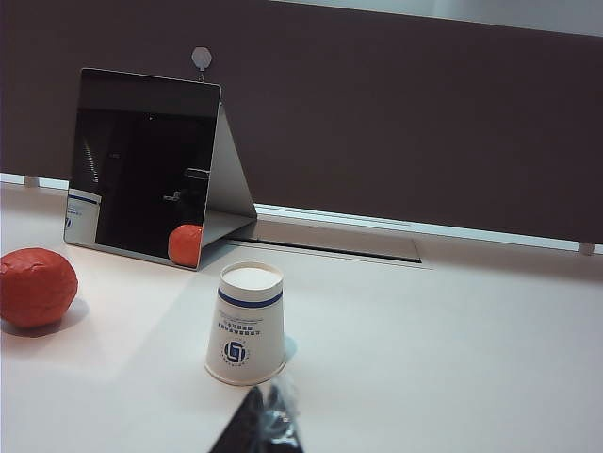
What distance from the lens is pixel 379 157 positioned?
0.723 meters

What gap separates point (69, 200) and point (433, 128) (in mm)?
555

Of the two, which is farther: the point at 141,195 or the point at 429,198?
the point at 429,198

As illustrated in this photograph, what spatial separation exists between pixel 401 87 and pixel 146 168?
1.330 feet

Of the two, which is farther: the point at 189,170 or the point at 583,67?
the point at 583,67

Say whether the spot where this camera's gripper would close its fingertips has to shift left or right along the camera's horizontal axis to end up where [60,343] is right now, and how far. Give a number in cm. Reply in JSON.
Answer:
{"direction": "left", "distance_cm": 21.5}

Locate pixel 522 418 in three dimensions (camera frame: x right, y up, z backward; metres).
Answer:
(0.182, -0.163, -0.363)

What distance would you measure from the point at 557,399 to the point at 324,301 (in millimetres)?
247

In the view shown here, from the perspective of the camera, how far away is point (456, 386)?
39.3 centimetres

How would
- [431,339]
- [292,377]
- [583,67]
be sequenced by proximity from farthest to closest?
[583,67] > [431,339] > [292,377]

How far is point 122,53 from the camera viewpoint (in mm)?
687

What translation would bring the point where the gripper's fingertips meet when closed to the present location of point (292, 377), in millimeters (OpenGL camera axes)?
(-4, -98, -284)

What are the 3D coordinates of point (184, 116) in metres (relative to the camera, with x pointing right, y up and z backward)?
(-0.153, 0.136, -0.537)

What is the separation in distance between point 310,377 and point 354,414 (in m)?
0.053

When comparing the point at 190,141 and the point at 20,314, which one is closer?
the point at 20,314

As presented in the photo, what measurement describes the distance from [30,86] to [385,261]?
64.8 cm

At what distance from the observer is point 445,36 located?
0.650m

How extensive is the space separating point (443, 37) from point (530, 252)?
1.268 feet

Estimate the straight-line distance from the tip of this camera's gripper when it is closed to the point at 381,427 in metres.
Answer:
0.280

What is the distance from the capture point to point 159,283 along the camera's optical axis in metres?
0.510

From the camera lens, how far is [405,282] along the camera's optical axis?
1.905 ft

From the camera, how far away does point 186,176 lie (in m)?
0.545

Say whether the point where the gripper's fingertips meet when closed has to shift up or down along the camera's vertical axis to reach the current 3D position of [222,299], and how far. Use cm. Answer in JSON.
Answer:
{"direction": "down", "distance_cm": 2.4}

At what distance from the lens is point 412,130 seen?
0.703m

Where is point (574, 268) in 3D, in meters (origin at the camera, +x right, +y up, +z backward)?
(0.429, -0.069, -0.690)

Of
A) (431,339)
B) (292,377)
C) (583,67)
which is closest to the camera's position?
(292,377)

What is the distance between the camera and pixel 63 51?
690 millimetres
